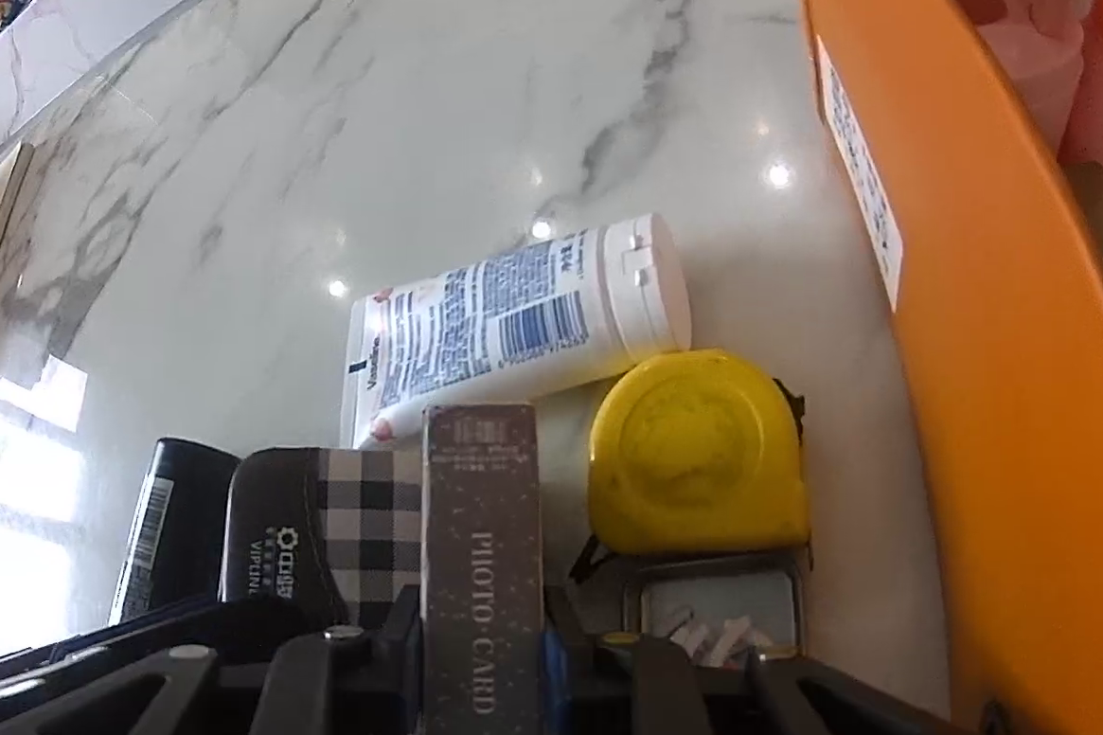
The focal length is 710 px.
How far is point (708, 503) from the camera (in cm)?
15.6
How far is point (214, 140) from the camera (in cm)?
34.4
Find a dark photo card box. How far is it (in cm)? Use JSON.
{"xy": [483, 541], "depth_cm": 12.4}
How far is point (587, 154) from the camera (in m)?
0.229
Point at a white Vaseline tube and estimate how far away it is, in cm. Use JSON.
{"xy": [572, 310], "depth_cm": 17.9}
